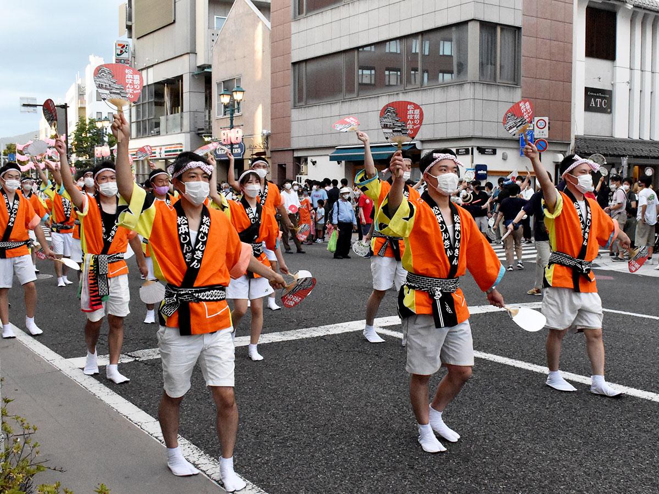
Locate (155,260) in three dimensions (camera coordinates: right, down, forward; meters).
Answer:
(-1.00, 0.08, 3.93)

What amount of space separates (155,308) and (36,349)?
74.3 inches

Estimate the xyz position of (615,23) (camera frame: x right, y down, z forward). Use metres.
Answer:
(11.79, -9.19, 28.06)

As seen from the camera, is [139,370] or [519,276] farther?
[519,276]

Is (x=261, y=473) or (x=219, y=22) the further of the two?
(x=219, y=22)

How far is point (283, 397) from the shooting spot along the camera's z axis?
5.50m

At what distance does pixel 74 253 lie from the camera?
11.9 meters

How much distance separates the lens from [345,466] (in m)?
4.16

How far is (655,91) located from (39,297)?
91.8 feet

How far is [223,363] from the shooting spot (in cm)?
391

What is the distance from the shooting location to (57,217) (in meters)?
12.6

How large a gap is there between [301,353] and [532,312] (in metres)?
2.96

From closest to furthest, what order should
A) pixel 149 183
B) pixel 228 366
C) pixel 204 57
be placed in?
pixel 228 366 < pixel 149 183 < pixel 204 57

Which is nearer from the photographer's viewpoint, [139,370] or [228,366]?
[228,366]

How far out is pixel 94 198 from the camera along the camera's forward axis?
6414 mm

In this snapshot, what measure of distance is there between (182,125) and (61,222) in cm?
3319

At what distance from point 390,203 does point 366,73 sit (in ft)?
83.8

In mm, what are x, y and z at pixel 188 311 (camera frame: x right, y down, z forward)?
(-796, 365, 3850)

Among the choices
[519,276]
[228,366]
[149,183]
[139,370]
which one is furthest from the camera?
[519,276]

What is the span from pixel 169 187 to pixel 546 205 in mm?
4686

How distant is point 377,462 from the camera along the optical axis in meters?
4.21

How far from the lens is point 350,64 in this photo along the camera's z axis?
29781mm

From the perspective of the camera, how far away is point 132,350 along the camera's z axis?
23.5 ft
